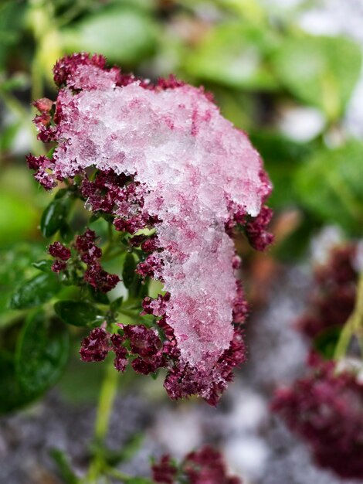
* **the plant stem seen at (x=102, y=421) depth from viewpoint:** 32.0 cm
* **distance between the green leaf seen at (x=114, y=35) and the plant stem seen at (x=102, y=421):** 16.1 cm
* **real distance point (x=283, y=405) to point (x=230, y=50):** 16.3 cm
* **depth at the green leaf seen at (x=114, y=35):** 39.5 cm
